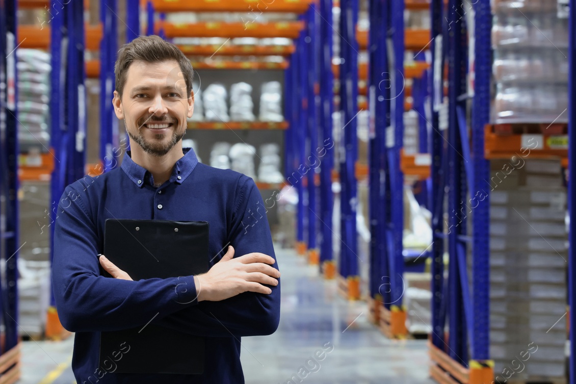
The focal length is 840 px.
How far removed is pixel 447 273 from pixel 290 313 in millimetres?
4573

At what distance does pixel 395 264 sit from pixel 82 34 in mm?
4927

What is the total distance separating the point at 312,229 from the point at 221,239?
59.8 feet

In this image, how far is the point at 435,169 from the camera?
817cm

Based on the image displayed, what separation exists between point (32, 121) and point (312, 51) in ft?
36.8

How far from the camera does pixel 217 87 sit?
75.8 ft

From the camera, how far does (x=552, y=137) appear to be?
659 cm

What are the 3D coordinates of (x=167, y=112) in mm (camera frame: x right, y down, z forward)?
(-311, -205, 2189)

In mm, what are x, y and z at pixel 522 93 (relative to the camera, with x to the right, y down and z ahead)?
(1808, -758, 6507)

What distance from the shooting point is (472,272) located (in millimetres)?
6737

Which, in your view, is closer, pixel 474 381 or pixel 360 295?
pixel 474 381

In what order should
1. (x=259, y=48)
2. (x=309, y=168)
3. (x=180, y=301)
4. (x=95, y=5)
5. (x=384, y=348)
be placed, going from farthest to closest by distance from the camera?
(x=259, y=48) → (x=309, y=168) → (x=95, y=5) → (x=384, y=348) → (x=180, y=301)

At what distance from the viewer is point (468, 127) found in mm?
7836

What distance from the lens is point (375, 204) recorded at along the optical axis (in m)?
11.6

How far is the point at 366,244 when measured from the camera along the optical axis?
13238mm

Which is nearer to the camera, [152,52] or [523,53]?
[152,52]

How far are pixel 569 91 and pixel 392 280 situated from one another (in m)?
5.59

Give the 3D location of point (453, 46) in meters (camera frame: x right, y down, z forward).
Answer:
(1.45, -1.27, 7.38)

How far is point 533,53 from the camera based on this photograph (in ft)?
21.6

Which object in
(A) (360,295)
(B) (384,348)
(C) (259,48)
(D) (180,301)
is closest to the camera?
(D) (180,301)

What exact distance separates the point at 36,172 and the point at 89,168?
7.02 ft

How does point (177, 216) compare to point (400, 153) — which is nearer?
point (177, 216)

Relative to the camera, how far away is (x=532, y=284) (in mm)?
7326
